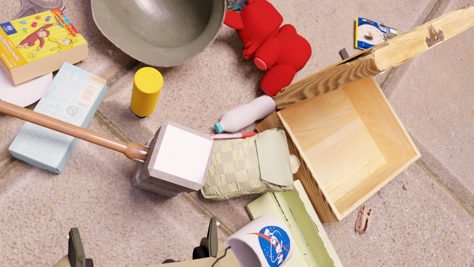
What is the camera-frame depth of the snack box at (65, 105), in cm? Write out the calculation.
Edge pixels: (86, 71), (32, 165)
True size across the view ~ 18.0 cm
Apparent size = sqrt((86 - 32)**2 + (165 - 71)**2) = 108 px
Focal length ~ 340 px
Depth = focal length * true size / apparent size = 340 * 18.0 / 108 = 56.7 cm
